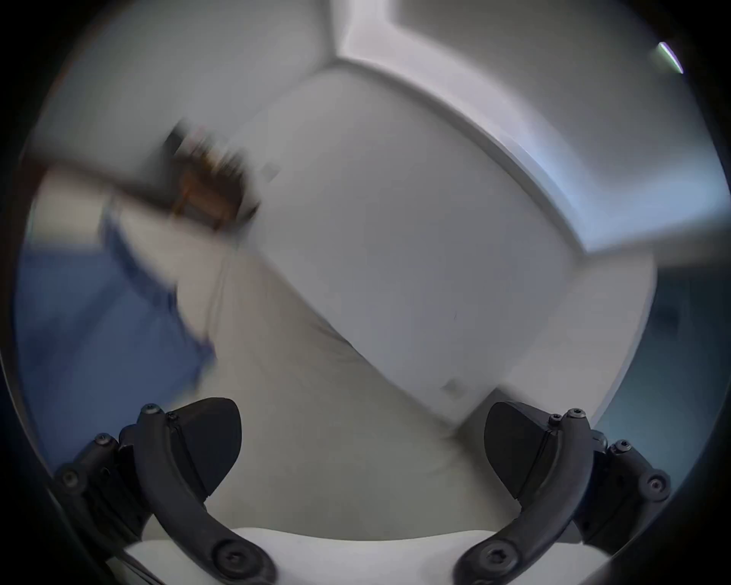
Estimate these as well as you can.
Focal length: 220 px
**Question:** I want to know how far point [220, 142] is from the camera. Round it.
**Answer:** Around 5 ft

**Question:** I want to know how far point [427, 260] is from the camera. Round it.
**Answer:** Around 5 ft

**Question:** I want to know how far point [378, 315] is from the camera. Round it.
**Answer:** Around 5 ft

